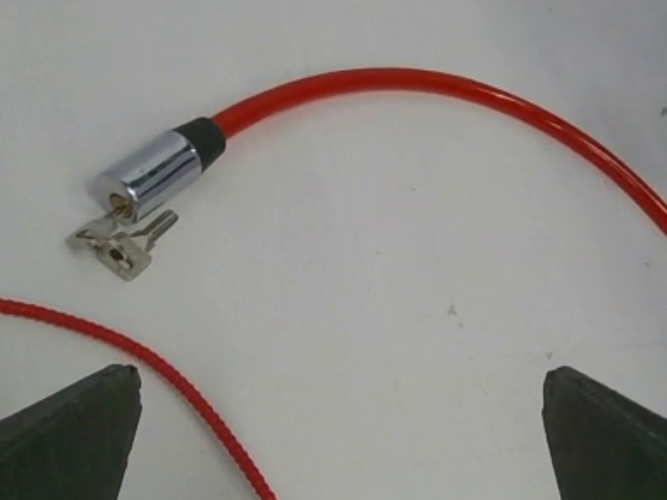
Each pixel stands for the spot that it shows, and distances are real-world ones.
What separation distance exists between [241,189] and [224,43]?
97 mm

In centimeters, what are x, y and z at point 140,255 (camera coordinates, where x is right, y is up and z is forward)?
(-8.0, -0.2, 28.1)

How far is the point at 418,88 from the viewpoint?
0.419 metres

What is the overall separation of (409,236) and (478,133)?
0.361 ft

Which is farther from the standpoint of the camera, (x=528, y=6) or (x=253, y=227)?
(x=528, y=6)

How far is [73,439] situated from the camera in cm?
11.5

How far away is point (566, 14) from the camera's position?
56.0 centimetres

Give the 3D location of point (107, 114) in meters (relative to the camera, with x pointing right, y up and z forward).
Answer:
(-0.104, 0.062, 0.316)

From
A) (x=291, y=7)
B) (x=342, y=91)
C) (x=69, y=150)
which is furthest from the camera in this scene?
(x=291, y=7)

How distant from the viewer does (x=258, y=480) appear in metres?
0.248

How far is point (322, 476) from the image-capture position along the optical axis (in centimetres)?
26.5

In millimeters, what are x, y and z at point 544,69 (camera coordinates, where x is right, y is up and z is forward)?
(156, 133, 500)

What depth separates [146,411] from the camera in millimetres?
251

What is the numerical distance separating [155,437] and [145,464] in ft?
0.036

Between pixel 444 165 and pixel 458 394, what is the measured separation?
0.472ft

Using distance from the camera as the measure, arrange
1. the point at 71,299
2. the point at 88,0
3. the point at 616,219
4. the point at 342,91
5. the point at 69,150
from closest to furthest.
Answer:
the point at 71,299, the point at 69,150, the point at 88,0, the point at 342,91, the point at 616,219

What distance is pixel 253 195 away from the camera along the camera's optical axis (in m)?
0.326

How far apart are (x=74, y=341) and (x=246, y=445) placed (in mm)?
77

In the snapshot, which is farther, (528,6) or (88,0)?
(528,6)

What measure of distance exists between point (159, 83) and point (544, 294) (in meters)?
0.234

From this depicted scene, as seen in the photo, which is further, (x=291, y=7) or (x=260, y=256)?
(x=291, y=7)

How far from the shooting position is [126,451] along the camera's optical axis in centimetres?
14.3

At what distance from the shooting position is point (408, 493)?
27.6 cm
